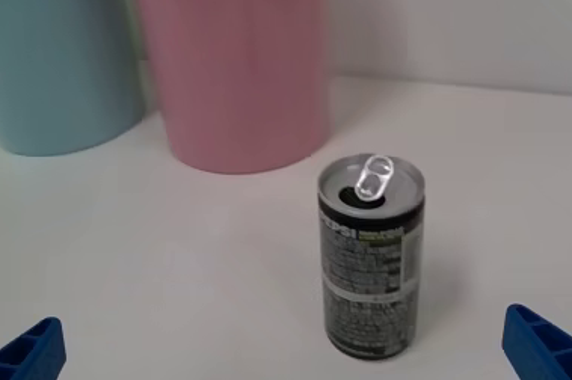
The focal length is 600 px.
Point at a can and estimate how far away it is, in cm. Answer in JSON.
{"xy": [370, 222], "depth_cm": 27.0}
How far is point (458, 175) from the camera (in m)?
0.458
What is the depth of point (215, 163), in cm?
48.1
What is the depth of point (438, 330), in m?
0.333
